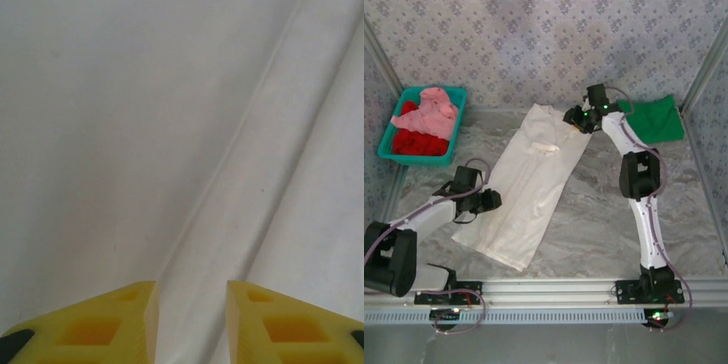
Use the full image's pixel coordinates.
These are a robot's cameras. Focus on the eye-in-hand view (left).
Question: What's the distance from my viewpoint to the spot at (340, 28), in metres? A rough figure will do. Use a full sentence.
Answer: The range from the camera to the spot at (340, 28) is 0.16 m.

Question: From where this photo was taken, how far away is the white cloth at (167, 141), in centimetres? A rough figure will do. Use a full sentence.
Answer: Along the camera's viewing axis, the white cloth at (167, 141) is 13 cm out.

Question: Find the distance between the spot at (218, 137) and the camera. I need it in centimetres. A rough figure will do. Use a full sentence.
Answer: From the lens, the spot at (218, 137) is about 14 cm away.

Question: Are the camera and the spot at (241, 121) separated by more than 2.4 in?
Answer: Yes

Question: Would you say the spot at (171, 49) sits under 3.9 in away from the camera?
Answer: No

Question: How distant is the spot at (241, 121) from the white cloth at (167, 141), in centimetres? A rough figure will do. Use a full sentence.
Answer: A straight line from the white cloth at (167, 141) to the spot at (241, 121) would be 4 cm long.

